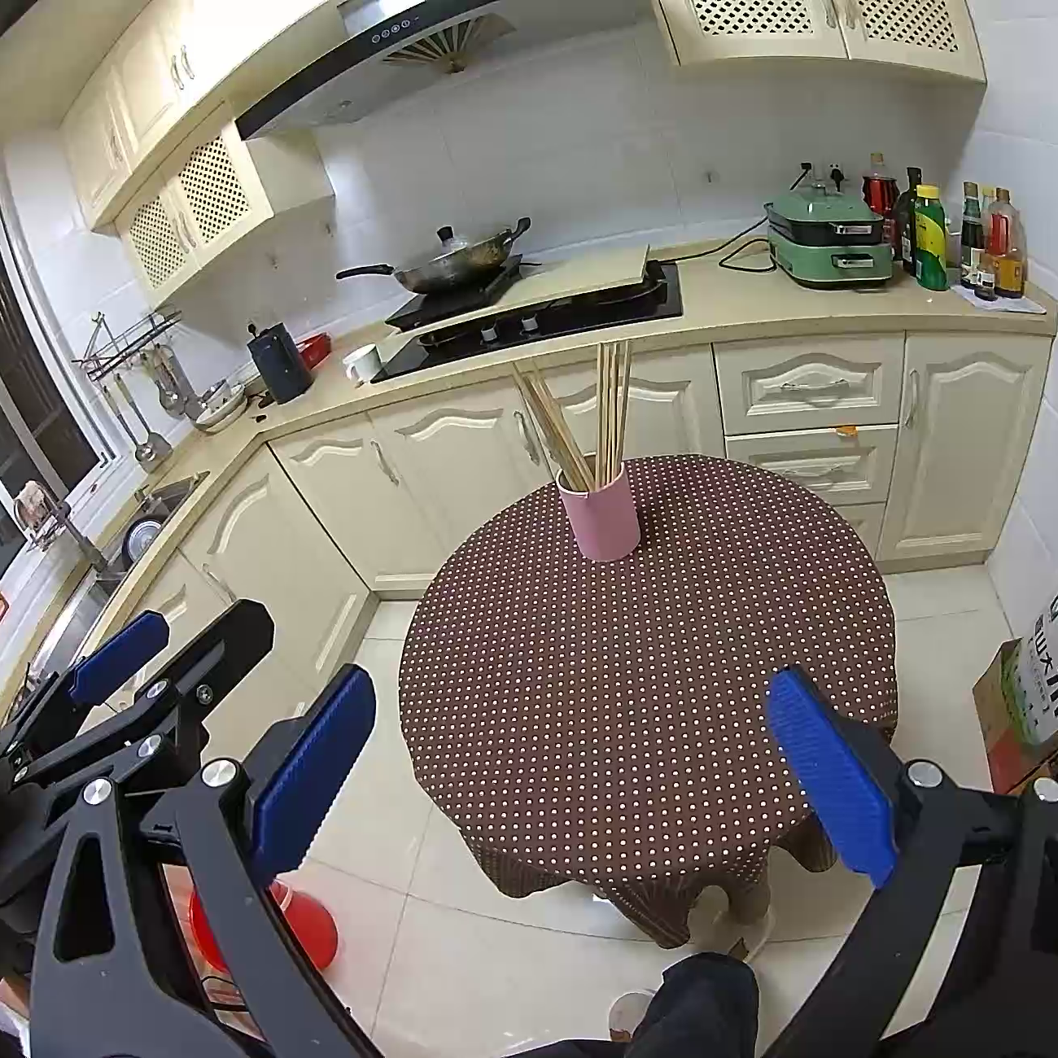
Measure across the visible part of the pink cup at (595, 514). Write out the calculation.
Real size ≈ 7.7 cm
Opposite edges: (570, 521), (634, 505)
Size in the image = √((634 - 570)² + (521 - 505)²) = 66 px
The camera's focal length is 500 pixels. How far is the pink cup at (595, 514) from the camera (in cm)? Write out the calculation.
Distance = focal length × real size / size in the image = 500 × 7.7 / 66 = 58.3 cm
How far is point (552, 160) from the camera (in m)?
1.105
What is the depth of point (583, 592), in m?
0.584
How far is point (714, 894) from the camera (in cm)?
74.1
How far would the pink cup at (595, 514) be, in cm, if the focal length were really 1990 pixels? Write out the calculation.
Distance = focal length × real size / size in the image = 1990 × 7.7 / 66 = 232.2 cm
